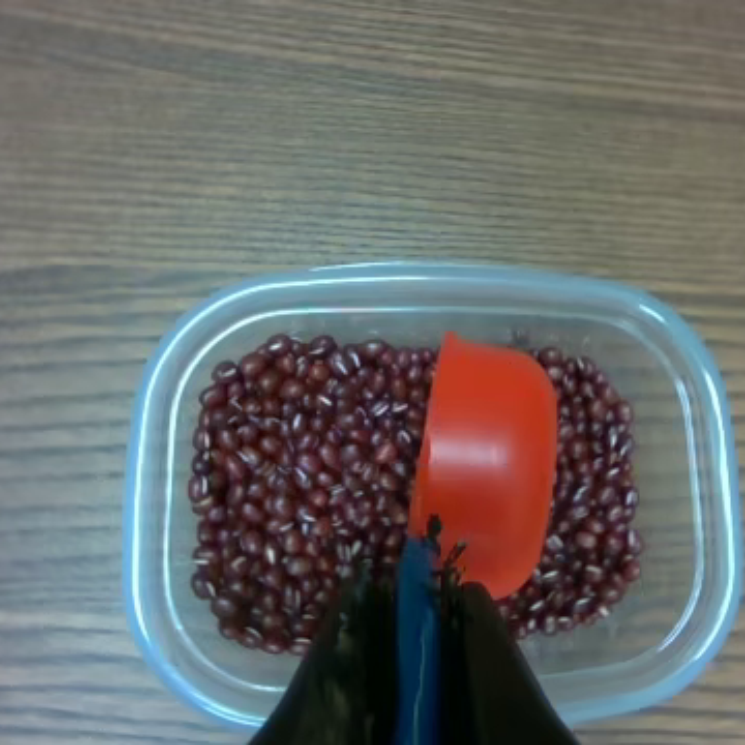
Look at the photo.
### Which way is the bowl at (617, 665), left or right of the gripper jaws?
Right, no doubt.

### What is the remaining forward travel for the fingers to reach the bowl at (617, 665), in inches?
Looks like 2.2 inches.

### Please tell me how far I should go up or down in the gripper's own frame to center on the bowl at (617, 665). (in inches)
I'd say 2.9 inches down.

